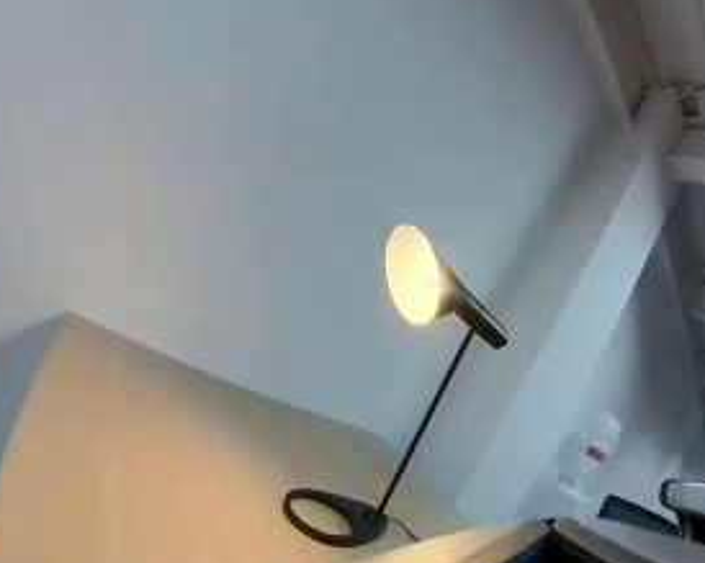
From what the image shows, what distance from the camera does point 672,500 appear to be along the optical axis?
21.3 cm

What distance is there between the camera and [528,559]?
2.77 inches

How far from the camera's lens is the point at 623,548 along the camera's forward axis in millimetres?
59

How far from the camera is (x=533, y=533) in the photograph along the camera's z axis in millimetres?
76
